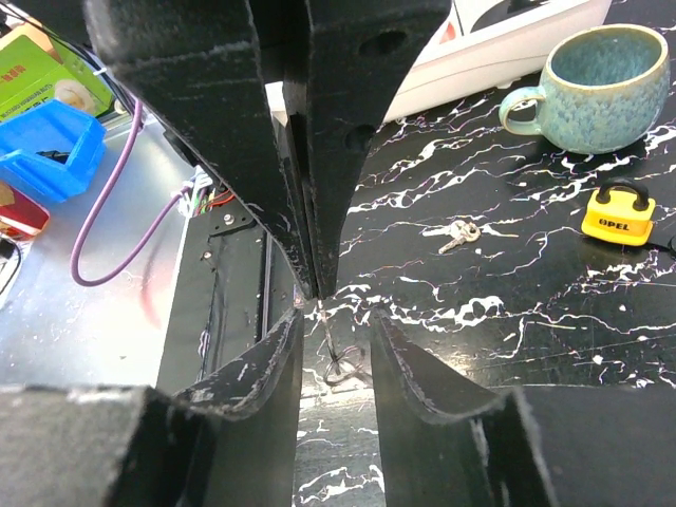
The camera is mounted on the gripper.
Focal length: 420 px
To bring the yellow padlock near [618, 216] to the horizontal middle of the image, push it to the left.
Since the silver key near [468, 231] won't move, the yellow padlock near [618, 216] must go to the left in the image to meet it.
